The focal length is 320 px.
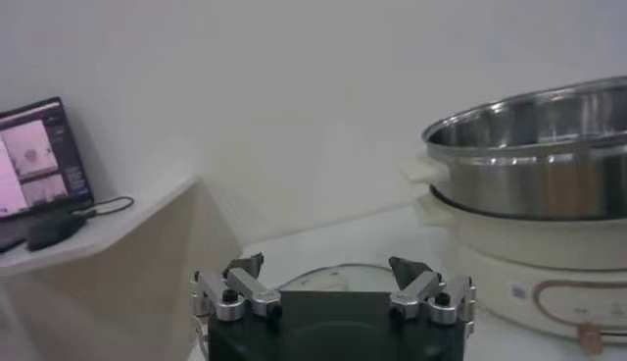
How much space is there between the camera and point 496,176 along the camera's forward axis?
1.036 ft

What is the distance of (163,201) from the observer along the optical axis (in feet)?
2.06

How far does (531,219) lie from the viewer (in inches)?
11.93

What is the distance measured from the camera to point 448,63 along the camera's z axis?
0.66 meters

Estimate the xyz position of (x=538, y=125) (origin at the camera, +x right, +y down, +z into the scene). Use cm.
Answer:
(34.0, -8.6, 48.6)

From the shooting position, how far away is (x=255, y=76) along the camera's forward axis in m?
0.69

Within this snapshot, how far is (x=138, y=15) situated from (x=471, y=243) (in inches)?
29.91

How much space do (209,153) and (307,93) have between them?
0.879 ft

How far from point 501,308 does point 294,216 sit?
49.3 cm

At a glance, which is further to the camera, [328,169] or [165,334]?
[165,334]

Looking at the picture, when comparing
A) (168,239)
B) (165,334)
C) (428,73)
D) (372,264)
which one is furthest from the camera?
(165,334)

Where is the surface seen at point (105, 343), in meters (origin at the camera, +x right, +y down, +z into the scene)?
(-0.619, 0.477, 0.941)

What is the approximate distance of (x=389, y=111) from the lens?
69.9 centimetres

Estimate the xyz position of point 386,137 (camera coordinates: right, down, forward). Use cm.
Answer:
(15.9, -9.8, 71.7)

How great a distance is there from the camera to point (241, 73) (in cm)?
69.5

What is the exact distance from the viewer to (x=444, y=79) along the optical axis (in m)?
0.67

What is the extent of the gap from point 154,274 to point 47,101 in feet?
1.58

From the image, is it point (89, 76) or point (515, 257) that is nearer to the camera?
point (515, 257)

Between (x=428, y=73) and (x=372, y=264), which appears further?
(x=428, y=73)

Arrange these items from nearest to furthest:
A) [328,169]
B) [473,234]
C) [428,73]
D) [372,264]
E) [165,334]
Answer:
[473,234]
[372,264]
[428,73]
[328,169]
[165,334]

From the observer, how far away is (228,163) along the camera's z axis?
0.76m

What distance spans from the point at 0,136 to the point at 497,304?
1.05 meters

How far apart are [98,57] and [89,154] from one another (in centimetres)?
23.1
